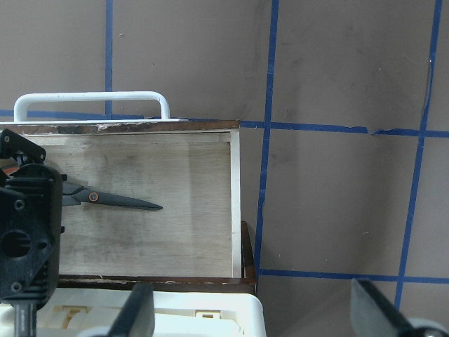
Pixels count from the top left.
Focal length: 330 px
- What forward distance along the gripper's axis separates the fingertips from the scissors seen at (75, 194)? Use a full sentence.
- The scissors seen at (75, 194) lies ahead of the gripper tips, along the gripper axis, by 22.5 cm.
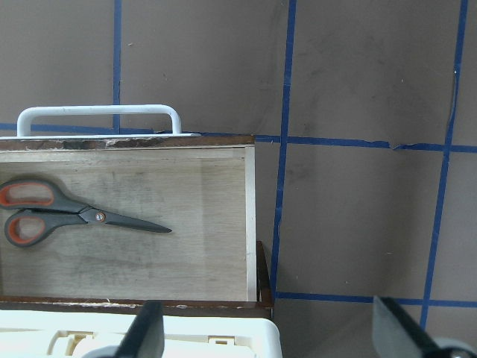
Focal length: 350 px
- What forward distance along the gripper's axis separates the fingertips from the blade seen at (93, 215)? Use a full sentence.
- The blade seen at (93, 215) lies ahead of the gripper tips, along the gripper axis, by 22.7 cm.
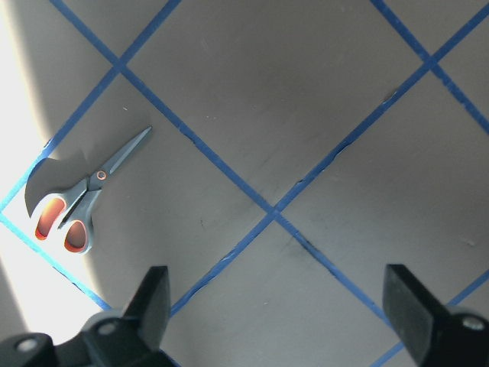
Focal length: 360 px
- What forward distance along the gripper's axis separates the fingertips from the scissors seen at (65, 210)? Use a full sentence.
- The scissors seen at (65, 210) lies ahead of the gripper tips, along the gripper axis, by 24.8 cm.
